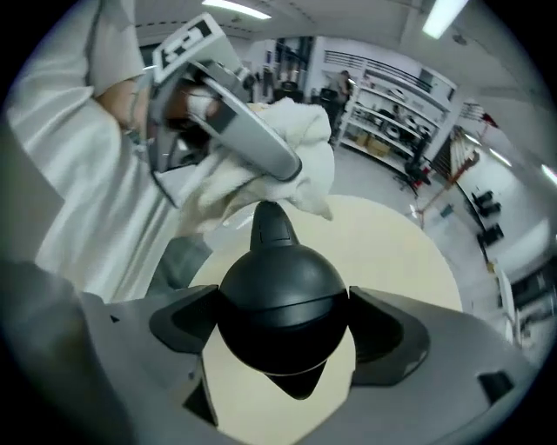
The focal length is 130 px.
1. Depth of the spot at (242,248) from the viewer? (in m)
Maybe 0.219m.
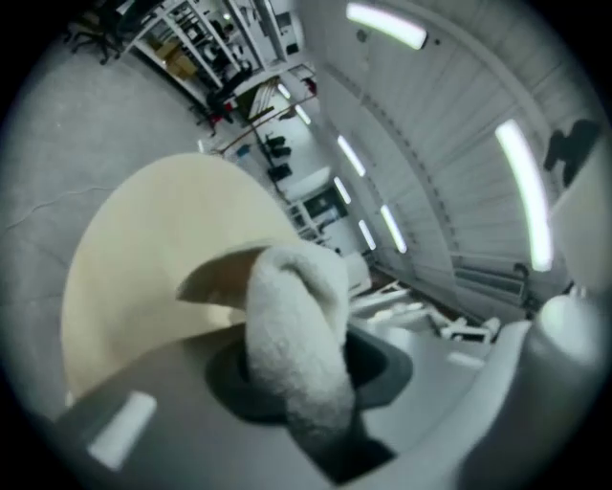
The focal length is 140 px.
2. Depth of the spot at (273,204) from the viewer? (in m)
Maybe 0.655m.
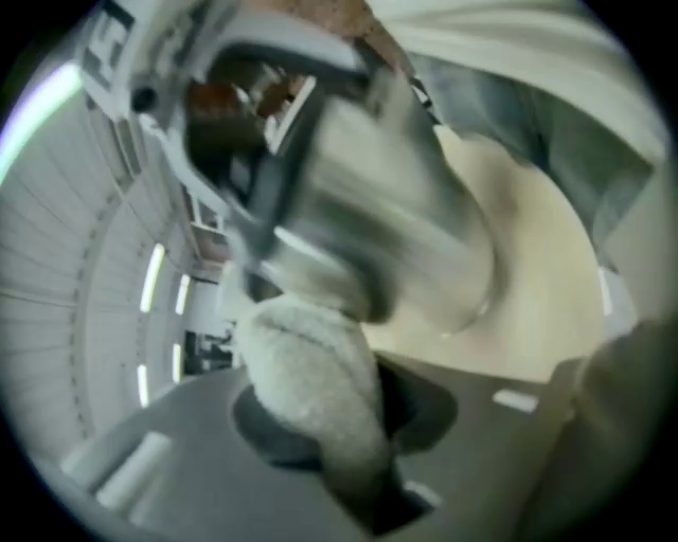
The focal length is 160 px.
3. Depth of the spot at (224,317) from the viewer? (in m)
Maybe 0.406m.
